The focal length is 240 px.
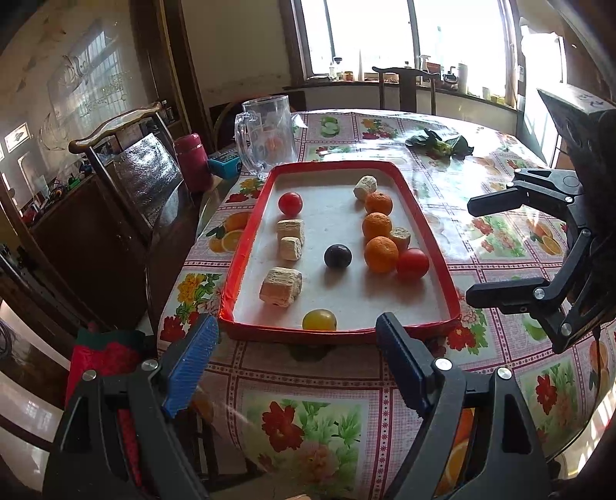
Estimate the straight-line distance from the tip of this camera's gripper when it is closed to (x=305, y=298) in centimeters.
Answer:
9.3

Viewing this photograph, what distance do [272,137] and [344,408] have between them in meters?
0.386

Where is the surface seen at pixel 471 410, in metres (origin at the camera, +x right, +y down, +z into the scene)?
(0.139, 0.126, 0.117)

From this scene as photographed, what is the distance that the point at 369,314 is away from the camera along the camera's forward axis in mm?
201

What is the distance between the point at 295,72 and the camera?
4.464 ft

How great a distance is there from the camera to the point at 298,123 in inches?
20.95

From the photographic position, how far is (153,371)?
65 mm

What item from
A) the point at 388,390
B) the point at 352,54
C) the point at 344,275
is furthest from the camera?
the point at 352,54

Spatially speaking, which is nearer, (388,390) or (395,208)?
(388,390)

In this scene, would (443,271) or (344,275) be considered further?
(344,275)

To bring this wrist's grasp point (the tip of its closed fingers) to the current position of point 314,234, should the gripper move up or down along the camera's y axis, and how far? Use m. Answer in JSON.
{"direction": "up", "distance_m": 0.057}

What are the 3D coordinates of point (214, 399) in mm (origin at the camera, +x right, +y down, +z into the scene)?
(-69, 125, 165)

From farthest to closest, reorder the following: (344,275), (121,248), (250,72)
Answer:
(250,72) > (121,248) > (344,275)

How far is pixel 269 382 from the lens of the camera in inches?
6.64

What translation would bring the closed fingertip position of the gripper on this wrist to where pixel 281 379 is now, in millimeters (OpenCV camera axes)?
(-11, 66, 39)

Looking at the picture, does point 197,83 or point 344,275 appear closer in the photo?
point 344,275

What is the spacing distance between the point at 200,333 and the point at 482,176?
1.771ft

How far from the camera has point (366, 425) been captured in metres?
0.131

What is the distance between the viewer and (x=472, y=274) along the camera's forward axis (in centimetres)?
20.9

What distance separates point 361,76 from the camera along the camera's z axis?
4.312ft

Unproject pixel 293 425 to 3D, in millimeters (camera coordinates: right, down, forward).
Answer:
(-2, 129, 142)

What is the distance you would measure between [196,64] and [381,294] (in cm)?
202.2

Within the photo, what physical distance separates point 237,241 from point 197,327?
21.5cm

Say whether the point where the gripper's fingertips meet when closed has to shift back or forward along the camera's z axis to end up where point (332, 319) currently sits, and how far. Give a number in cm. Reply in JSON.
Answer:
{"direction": "forward", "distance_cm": 5.2}

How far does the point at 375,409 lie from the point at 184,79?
6.544 ft

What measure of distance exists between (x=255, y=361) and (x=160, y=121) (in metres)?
0.914

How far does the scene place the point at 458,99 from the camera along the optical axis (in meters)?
1.136
